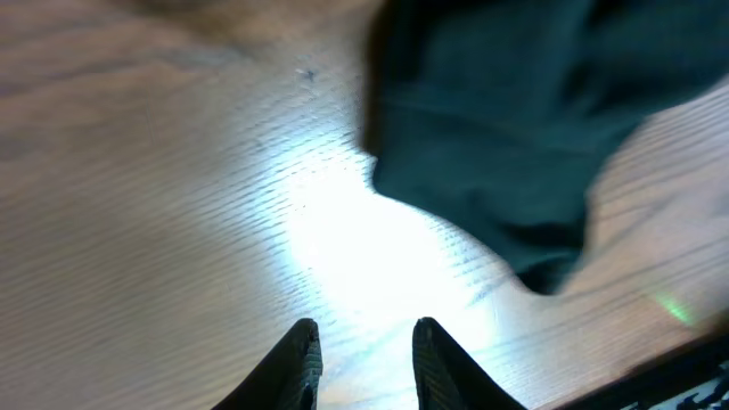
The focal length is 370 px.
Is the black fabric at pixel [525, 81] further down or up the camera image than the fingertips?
The black fabric at pixel [525, 81] is further up in the camera image.
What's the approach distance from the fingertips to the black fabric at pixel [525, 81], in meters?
About 0.114 m, forward only.
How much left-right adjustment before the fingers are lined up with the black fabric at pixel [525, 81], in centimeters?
About 7.7 cm right.
